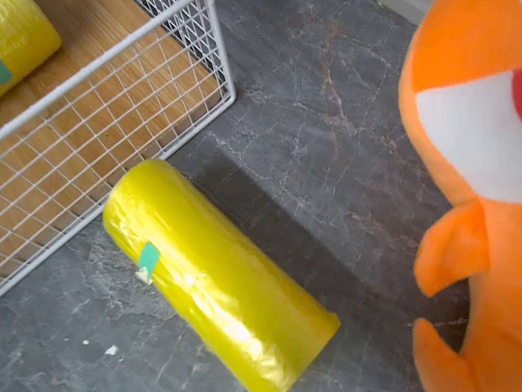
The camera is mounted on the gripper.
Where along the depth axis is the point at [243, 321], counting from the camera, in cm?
15.5 cm.
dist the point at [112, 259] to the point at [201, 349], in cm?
7.7 cm.
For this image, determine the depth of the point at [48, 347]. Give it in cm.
20.9 cm.
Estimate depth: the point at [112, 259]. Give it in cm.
22.5 cm.
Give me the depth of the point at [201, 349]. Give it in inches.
7.8 in.
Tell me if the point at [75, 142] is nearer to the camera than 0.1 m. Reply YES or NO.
NO.
